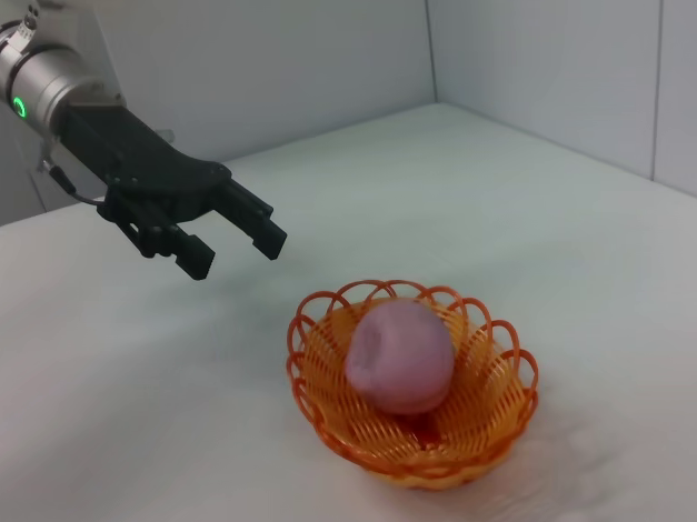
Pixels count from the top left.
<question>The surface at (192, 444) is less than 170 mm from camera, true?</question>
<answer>no</answer>
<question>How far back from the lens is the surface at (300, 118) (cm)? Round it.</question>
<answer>88 cm</answer>
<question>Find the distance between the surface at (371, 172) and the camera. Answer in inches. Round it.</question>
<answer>30 in</answer>
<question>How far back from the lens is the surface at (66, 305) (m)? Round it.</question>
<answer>0.60 m</answer>
